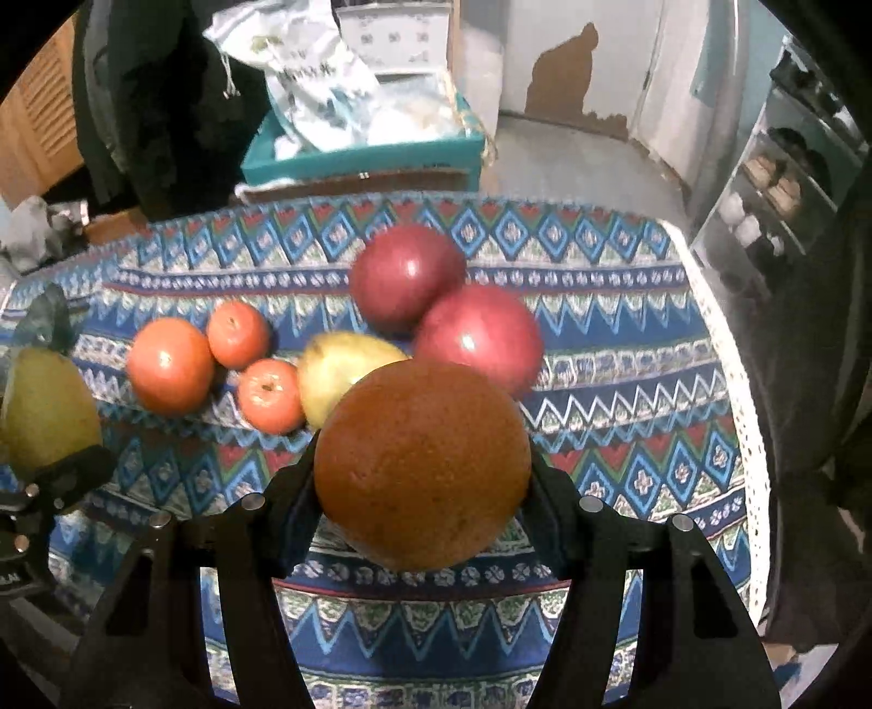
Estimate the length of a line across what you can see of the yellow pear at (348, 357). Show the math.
Physical size ≈ 5.0 cm
Edge pixels: (300, 396), (375, 336)
Size in the image = √((375 - 300)² + (396 - 336)²) = 96 px
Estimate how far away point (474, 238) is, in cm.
26.1
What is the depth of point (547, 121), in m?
1.241
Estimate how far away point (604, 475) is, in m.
0.180
